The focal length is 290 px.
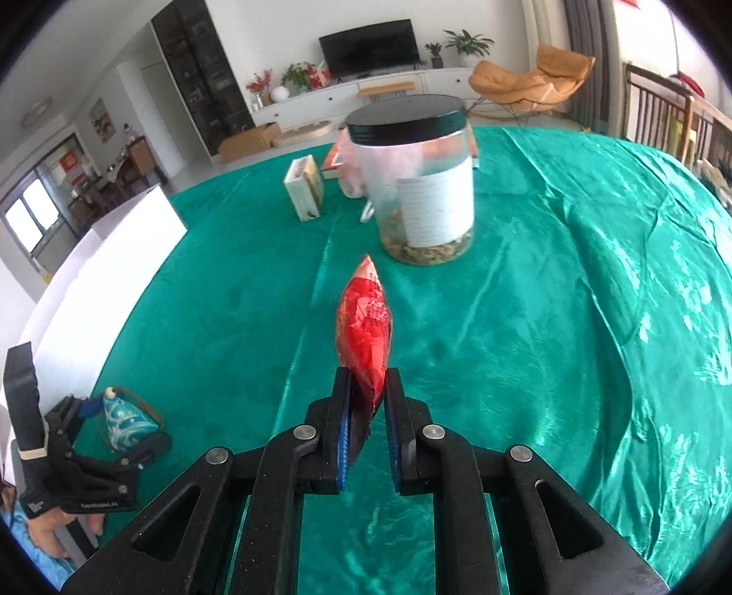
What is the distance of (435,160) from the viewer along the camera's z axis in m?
0.158

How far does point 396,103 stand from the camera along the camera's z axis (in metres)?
0.171

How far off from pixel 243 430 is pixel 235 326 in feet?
0.314

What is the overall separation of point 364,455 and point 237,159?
3128mm

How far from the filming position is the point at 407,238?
208mm

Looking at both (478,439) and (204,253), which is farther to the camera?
(204,253)

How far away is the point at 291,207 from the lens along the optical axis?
341 millimetres

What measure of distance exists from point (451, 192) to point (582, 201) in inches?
7.32

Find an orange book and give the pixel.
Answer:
[334, 157]

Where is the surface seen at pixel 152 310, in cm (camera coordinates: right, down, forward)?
(-26.6, 1.5, 28.5)

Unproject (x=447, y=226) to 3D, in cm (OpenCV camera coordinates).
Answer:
(5.8, -5.0, 19.4)

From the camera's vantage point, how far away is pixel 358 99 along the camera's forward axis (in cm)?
218.1

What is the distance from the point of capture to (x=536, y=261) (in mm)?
197

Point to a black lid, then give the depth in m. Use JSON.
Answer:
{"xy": [407, 118], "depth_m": 0.142}

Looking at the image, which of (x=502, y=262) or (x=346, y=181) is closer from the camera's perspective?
(x=502, y=262)

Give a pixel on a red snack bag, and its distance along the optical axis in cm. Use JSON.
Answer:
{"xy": [365, 331], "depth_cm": 10.2}

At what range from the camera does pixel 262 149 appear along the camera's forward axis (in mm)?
2416

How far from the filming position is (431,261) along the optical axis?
21.8cm

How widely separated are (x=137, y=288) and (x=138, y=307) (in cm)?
2.9

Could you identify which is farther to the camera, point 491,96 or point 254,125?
point 254,125
